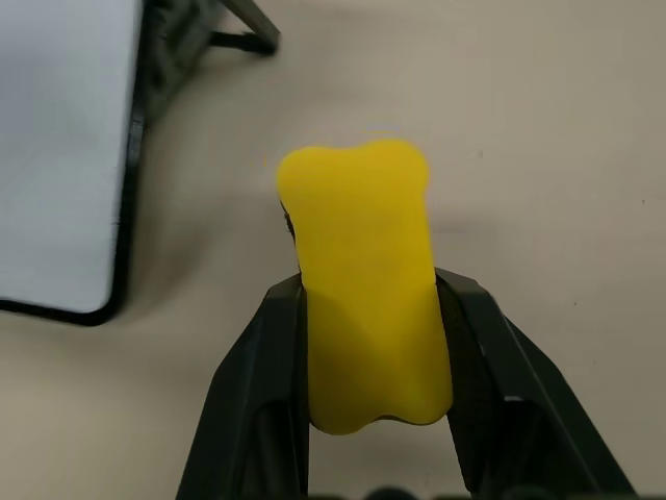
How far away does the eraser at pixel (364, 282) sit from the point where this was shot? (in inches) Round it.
3 in.

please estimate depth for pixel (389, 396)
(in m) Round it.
0.08 m.

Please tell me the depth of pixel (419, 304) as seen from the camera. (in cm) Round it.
9 cm.

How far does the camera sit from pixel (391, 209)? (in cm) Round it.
9 cm.

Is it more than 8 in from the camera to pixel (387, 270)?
No.

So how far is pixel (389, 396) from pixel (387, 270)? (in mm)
25 mm.

